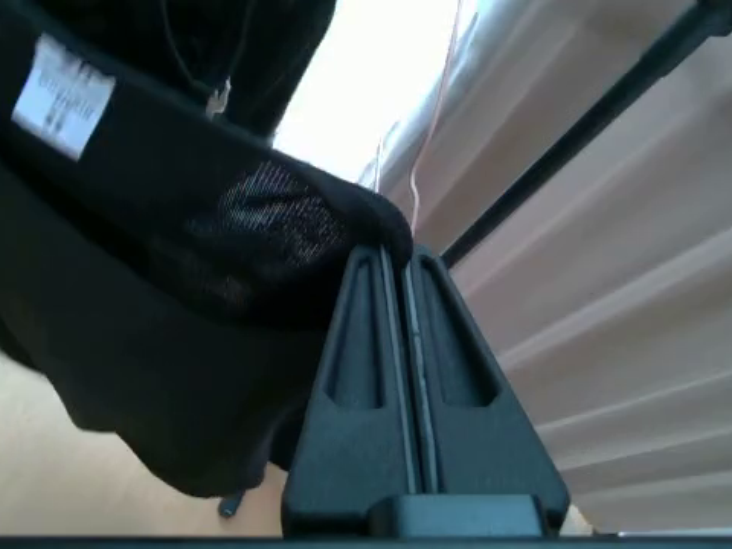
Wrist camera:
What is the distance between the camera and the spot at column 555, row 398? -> Approx. 936 millimetres.
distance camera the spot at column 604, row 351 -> Approx. 848 millimetres.
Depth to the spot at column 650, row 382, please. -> Approx. 787 millimetres.
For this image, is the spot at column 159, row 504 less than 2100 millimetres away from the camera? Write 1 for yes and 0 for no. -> 1
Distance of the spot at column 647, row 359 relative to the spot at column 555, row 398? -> Approx. 200 millimetres.
